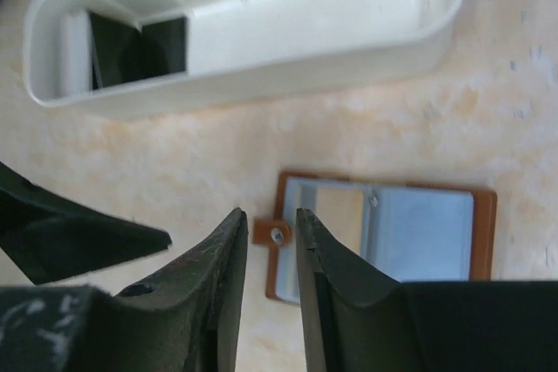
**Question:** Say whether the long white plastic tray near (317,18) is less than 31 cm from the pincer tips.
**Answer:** yes

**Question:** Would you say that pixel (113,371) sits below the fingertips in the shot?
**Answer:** yes

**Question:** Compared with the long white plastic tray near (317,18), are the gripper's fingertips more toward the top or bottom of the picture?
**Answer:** bottom

